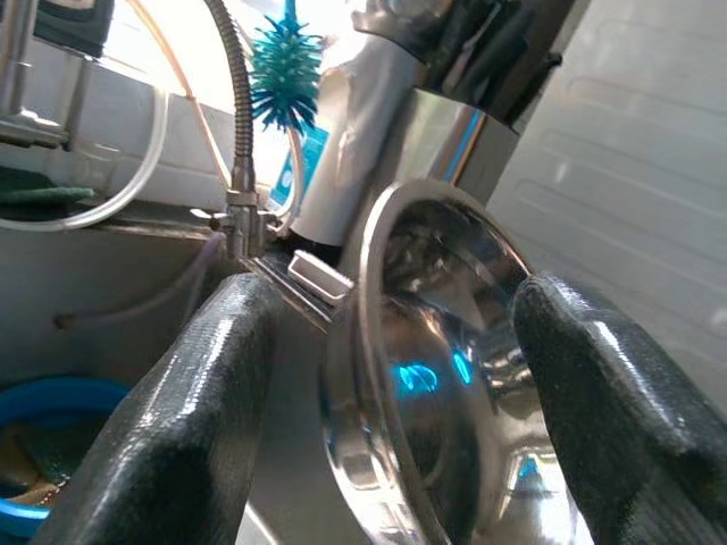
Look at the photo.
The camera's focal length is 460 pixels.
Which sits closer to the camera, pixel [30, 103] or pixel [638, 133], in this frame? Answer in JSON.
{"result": "pixel [30, 103]"}
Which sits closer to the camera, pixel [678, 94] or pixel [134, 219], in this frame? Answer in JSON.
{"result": "pixel [134, 219]"}
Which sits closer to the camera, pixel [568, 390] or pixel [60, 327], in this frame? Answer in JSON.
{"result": "pixel [568, 390]"}
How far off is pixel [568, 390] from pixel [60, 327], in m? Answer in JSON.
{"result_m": 0.478}
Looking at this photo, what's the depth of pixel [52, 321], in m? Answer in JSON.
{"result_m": 0.418}
